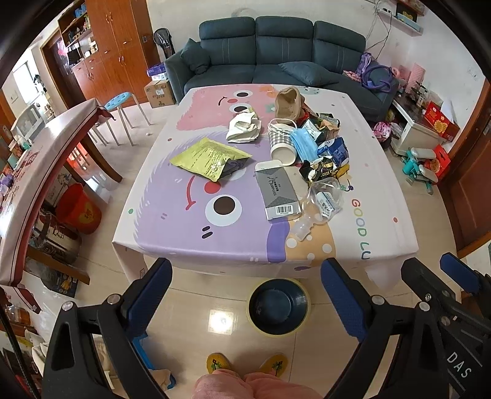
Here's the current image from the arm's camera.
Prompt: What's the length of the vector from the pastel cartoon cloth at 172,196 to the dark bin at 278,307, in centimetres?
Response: 73.4 cm.

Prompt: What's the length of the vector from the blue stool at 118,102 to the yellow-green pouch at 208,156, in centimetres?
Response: 152.7 cm.

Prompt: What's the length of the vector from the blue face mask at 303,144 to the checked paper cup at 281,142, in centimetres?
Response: 4.7 cm.

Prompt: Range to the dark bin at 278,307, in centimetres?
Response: 80.6 cm.

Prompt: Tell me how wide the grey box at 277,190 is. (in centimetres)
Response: 5.8 cm.

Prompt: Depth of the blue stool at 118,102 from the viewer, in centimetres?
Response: 117.3 cm.

